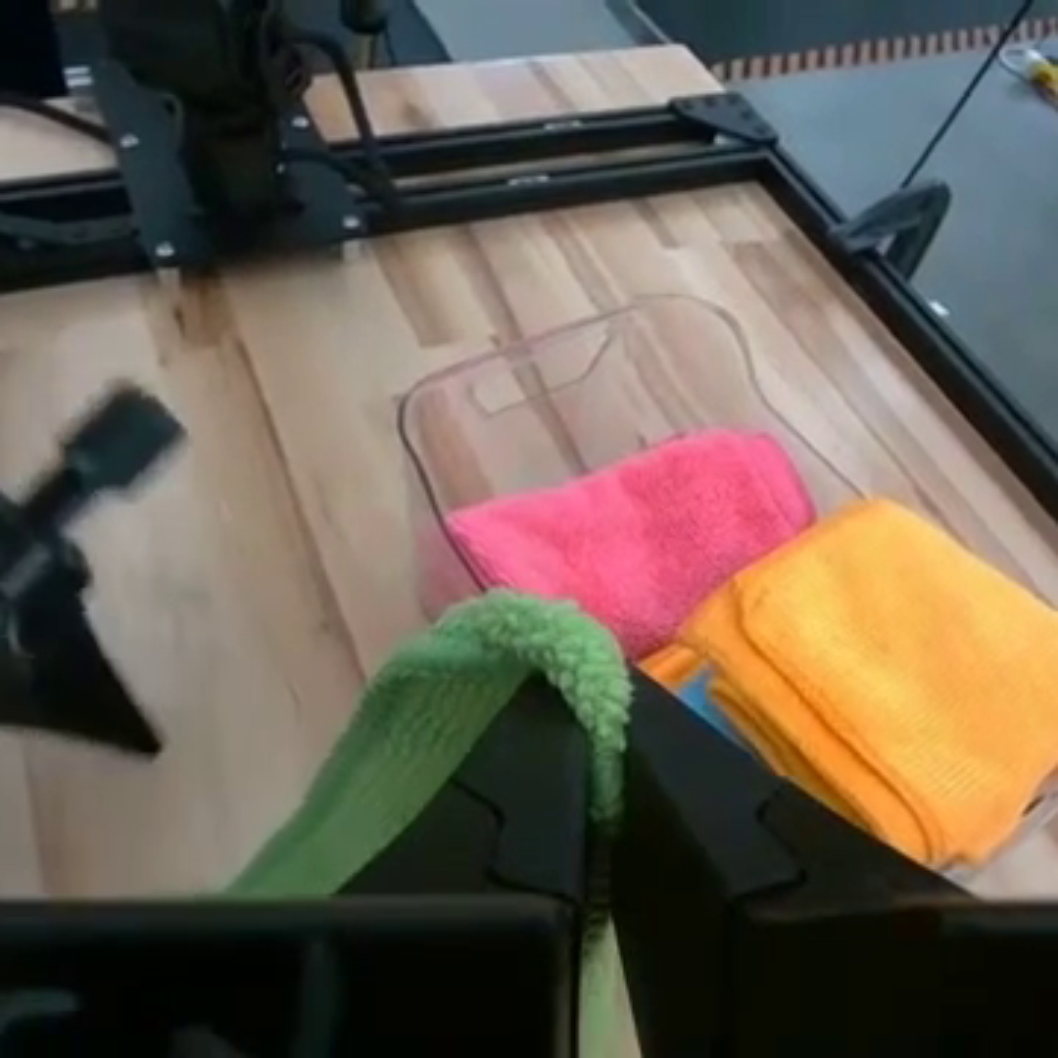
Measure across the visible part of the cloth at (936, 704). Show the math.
Physical size ≈ 10.6 cm
Opposite edges: (743, 570), (1043, 778)
Size in the image = sqrt((1043 - 743)^2 + (778 - 570)^2) = 365 px
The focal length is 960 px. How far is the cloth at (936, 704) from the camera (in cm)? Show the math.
Depth = focal length * physical size / size in the image = 960 * 10.6 / 365 = 27.9 cm
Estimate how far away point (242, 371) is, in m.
0.516
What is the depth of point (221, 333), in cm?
53.0
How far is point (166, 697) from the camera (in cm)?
40.3
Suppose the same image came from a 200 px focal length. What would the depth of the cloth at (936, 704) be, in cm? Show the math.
Depth = focal length * physical size / size in the image = 200 * 10.6 / 365 = 5.8 cm
